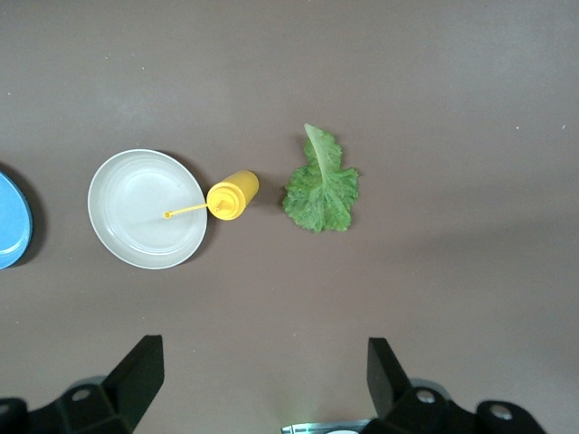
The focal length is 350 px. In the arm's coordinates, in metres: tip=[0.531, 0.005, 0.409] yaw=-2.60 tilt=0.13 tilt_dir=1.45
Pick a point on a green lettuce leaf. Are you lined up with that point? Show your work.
Green lettuce leaf: at (322, 189)
Going straight down, the gripper lands at: (302, 201)
Gap right in the picture ~ 0.031 m
Gap up in the picture ~ 0.020 m
Picture right, in the arm's axes = (cos(yaw), sin(yaw)) = (cos(-2.60), sin(-2.60)) = (-0.857, -0.516)
Picture up, in the arm's axes = (-sin(yaw), cos(yaw)) = (0.516, -0.857)
Move = gap right * picture right + gap up * picture up = 0.031 * (-0.857, -0.516) + 0.020 * (0.516, -0.857) = (-0.016, -0.033) m
Goal = tip + move = (0.531, 0.005) + (-0.016, -0.033) = (0.515, -0.028) m
Distance to move = sqrt((-0.016)**2 + (-0.033)**2) = 0.037 m
Lined up (within 0.02 m)? 0.037 >= 0.02, so no
